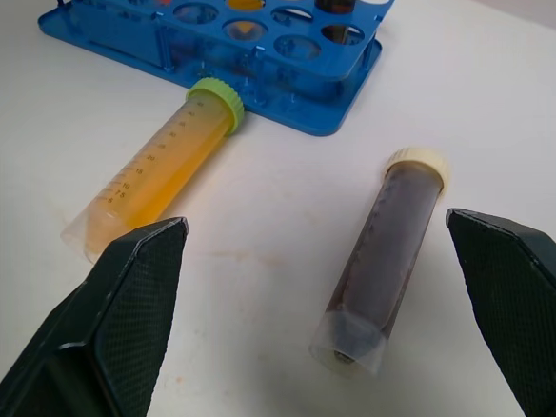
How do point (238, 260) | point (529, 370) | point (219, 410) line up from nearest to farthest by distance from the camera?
point (529, 370), point (219, 410), point (238, 260)

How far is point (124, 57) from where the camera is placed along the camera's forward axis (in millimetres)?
269

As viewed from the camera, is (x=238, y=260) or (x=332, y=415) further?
(x=238, y=260)

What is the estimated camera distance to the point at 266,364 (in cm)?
15.7

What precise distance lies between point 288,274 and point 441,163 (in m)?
0.10

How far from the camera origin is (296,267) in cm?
18.6

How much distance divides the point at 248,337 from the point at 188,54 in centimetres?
19.9

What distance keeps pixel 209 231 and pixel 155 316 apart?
0.12 meters

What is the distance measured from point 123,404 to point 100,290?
2.0 centimetres

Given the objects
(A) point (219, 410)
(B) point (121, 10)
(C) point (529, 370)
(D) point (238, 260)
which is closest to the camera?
(C) point (529, 370)

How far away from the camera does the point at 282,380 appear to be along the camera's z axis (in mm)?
154

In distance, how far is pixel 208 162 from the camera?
0.727 ft

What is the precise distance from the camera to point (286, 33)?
0.23 m

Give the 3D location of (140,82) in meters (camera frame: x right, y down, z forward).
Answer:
(-0.096, -0.088, 0.261)

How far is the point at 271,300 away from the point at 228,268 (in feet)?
0.09

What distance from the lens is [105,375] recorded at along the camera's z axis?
59 mm

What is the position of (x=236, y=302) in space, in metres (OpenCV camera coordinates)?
(-0.019, 0.043, 0.172)

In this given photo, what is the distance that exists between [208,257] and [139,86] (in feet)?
0.48

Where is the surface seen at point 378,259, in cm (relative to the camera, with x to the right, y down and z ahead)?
(4.4, 2.2, 16.4)

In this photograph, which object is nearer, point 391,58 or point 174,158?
point 174,158

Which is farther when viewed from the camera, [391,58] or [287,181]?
[391,58]

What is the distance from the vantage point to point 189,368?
0.503 ft

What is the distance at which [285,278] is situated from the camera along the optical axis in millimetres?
182
